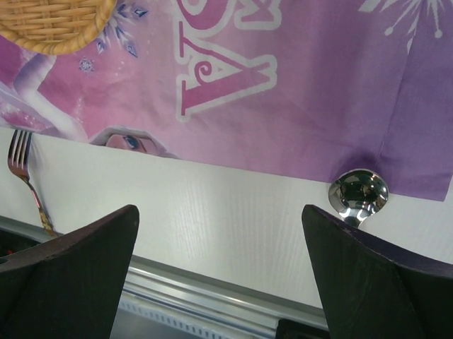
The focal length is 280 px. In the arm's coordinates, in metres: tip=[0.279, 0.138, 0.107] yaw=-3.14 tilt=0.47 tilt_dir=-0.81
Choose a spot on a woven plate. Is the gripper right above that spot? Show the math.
Woven plate: at (44, 26)
Going straight down, the gripper lands at: (257, 143)
Gap right in the image ≈ -0.173 m
Gap up in the image ≈ 0.080 m
Image right, in the arm's axes = (cos(yaw), sin(yaw)) = (cos(-3.14), sin(-3.14)) = (-1.000, -0.002)
Image up, in the arm's axes = (-sin(yaw), cos(yaw)) = (0.002, -1.000)
Move = gap right × image right + gap up × image up = -0.173 × (-1.000, -0.002) + 0.080 × (0.002, -1.000) = (0.173, -0.080) m
Target = tip + move = (0.279, 0.138) + (0.173, -0.080) = (0.452, 0.058) m
Length of the move = √(0.173² + (-0.080)²) = 0.191 m
Lined up (within 0.02 m)? 0.191 ≥ 0.02, so no
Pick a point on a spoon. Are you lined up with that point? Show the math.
Spoon: at (359, 193)
Going straight down, the gripper lands at: (257, 143)
Gap right in the image ≈ 0.079 m
Gap up in the image ≈ -0.021 m
Image right, in the arm's axes = (cos(yaw), sin(yaw)) = (cos(-3.14), sin(-3.14)) = (-1.000, -0.002)
Image up, in the arm's axes = (-sin(yaw), cos(yaw)) = (0.002, -1.000)
Move = gap right × image right + gap up × image up = 0.079 × (-1.000, -0.002) + (-0.021) × (0.002, -1.000) = (-0.079, 0.021) m
Target = tip + move = (0.279, 0.138) + (-0.079, 0.021) = (0.200, 0.159) m
Length of the move = √((-0.079)² + 0.021²) = 0.082 m
Lined up (within 0.02 m)? 0.082 ≥ 0.02, so no
